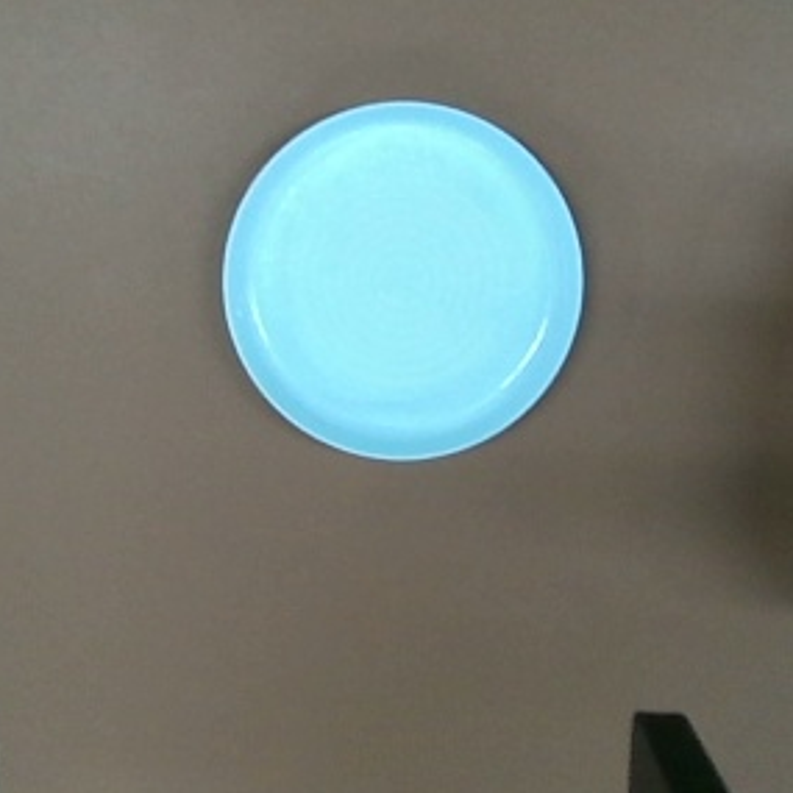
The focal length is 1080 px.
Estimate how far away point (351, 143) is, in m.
0.558
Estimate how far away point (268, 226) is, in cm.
56.5
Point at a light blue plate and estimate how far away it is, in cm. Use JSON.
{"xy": [404, 243], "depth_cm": 56.9}
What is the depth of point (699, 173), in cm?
56.8
